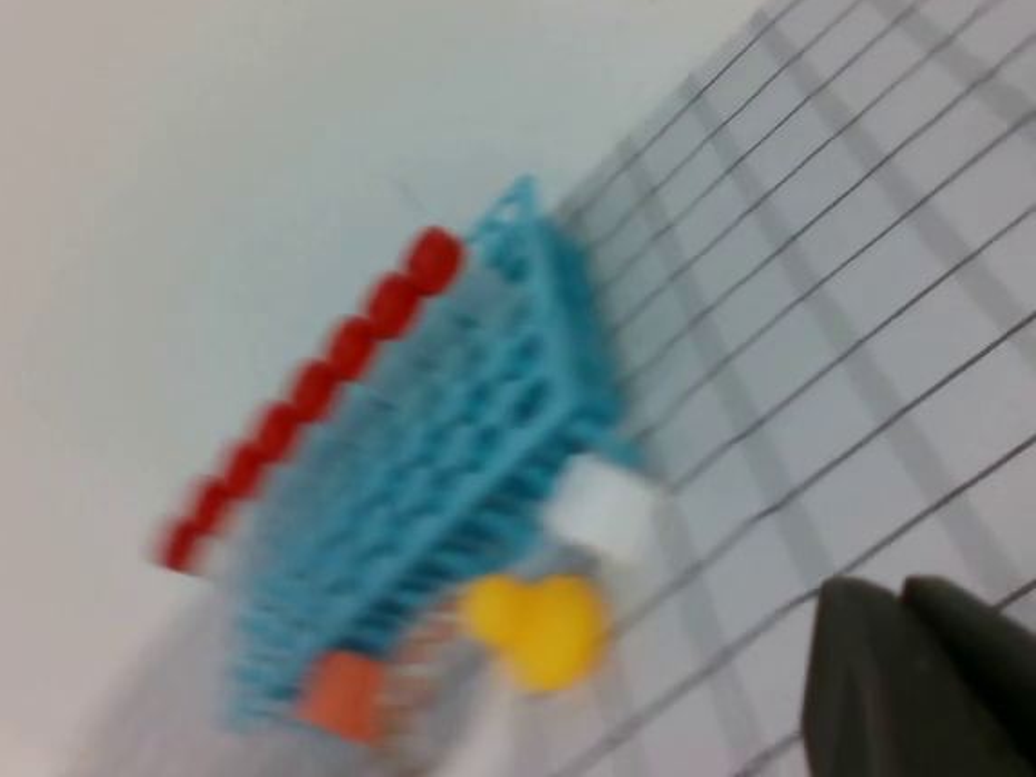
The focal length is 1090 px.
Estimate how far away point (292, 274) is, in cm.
56.6
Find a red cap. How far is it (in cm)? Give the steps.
Position in the image: (433, 261)
Edges: (416, 286), (452, 234)
Apparent size = √((452 − 416)² + (286 − 234)²) = 63 px
True size ≈ 2.3 cm
Distance from the camera = focal length × true size ÷ apparent size = 1090 × 2.3 ÷ 63 = 39.8 cm
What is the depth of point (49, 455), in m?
0.638
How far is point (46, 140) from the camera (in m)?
0.519
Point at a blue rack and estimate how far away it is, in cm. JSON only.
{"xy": [402, 504], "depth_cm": 42.2}
